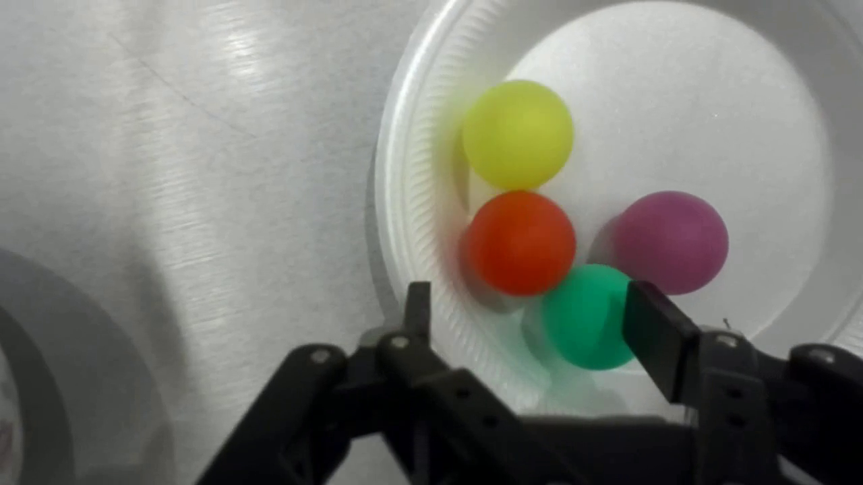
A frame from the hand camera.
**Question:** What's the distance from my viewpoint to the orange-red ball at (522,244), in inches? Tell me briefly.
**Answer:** From where the picture was taken, the orange-red ball at (522,244) is about 6.5 inches away.

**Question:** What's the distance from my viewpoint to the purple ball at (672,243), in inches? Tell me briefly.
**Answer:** From where the picture was taken, the purple ball at (672,243) is about 6.5 inches away.

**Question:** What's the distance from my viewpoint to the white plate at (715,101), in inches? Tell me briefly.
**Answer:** From where the picture was taken, the white plate at (715,101) is about 7.9 inches away.

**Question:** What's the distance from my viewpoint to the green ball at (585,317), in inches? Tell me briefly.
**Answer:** From where the picture was taken, the green ball at (585,317) is about 6.6 inches away.

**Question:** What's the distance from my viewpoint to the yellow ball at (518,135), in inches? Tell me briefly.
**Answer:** From where the picture was taken, the yellow ball at (518,135) is about 6.5 inches away.

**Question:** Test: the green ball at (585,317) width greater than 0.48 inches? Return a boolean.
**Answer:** true

